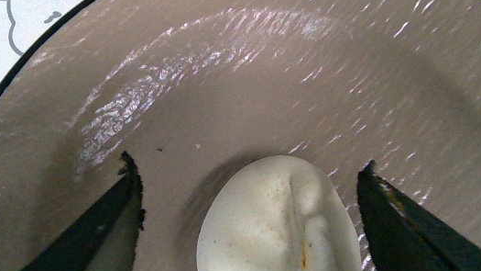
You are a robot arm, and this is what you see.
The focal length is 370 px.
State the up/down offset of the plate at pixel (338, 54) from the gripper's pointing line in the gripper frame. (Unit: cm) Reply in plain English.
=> Relative to where the jaws point in the wrist view, the plate at pixel (338, 54) is 1.3 centimetres up.
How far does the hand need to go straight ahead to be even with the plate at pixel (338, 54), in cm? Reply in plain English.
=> Moving straight along its axis, the tool tip reaches the level of the plate at pixel (338, 54) after 6.2 centimetres.
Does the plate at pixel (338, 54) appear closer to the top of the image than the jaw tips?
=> Yes.
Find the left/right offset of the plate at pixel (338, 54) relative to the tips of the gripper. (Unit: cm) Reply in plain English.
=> I need to move sideways to line up with the plate at pixel (338, 54), and the move is 4.2 centimetres right.
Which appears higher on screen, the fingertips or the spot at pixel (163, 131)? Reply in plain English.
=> In the picture, the spot at pixel (163, 131) appears higher than the fingertips.
